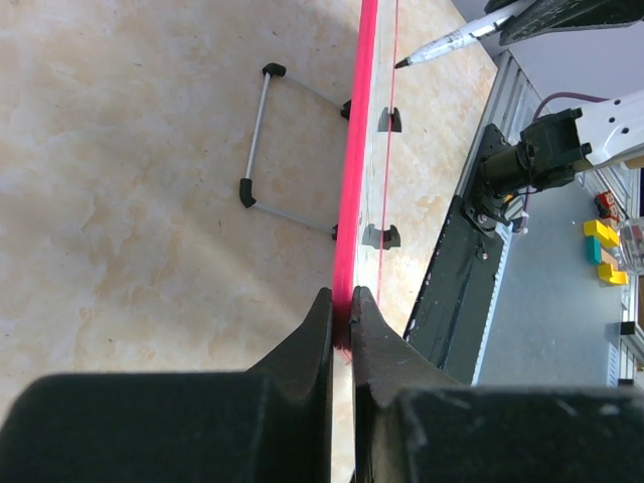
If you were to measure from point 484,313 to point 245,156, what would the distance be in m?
0.37

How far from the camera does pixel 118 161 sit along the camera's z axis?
13.11 inches

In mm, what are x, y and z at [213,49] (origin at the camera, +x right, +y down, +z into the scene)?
(-99, -177, 405)

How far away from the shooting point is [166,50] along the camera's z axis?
0.38 metres

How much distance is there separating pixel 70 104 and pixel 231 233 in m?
0.15

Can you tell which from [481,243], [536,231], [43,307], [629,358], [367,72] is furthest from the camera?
[629,358]

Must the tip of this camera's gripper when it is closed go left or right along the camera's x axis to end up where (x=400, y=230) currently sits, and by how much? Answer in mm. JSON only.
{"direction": "right", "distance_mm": 85}

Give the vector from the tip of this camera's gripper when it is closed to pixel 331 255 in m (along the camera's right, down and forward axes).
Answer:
(0.002, -0.006, 0.288)

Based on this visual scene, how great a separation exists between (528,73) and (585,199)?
28.2cm

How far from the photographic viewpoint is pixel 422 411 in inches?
1.27

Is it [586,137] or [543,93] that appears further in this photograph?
[543,93]

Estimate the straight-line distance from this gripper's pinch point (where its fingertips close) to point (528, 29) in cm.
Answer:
17.2

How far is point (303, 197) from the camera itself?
431 millimetres

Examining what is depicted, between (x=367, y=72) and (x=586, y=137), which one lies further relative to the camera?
(x=586, y=137)

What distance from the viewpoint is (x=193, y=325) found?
34.0 cm

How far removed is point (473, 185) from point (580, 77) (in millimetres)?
387

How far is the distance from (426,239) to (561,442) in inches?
20.32

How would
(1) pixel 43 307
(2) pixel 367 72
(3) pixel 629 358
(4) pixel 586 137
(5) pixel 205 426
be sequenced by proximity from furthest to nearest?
(3) pixel 629 358 > (4) pixel 586 137 > (1) pixel 43 307 > (2) pixel 367 72 > (5) pixel 205 426

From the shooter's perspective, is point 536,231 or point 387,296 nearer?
point 387,296

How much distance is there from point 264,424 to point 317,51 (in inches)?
19.89

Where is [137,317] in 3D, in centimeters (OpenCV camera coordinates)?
(-13.2, 5.4, 31.8)

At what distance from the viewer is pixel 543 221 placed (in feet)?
2.39

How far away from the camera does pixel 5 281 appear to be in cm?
27.7

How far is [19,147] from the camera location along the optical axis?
0.976 ft

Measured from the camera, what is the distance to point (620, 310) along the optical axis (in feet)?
2.80

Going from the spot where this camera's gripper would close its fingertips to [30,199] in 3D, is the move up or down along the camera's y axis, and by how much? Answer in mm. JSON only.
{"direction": "up", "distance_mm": 47}

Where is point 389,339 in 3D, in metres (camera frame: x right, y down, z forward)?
(0.015, 0.022, 0.096)
